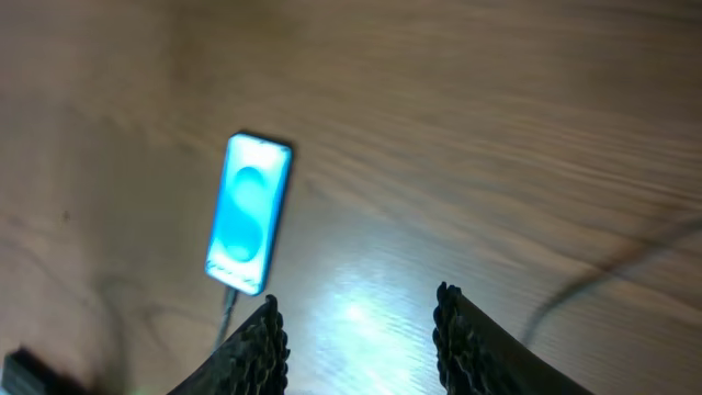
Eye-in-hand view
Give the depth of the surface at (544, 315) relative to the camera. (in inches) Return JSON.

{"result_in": 10.8}

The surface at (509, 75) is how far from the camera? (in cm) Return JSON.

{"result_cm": 27.4}

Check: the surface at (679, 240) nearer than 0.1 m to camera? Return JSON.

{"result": false}

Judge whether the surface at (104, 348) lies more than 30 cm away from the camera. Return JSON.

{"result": true}

